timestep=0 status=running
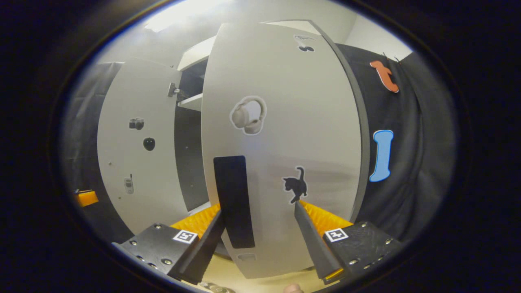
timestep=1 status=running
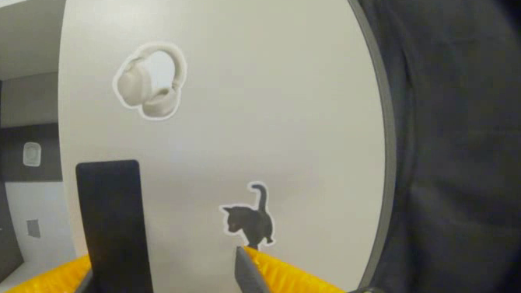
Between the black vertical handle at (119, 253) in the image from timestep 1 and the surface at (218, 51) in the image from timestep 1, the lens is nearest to the black vertical handle at (119, 253) in the image from timestep 1.
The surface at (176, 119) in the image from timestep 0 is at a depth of 13.7 inches.
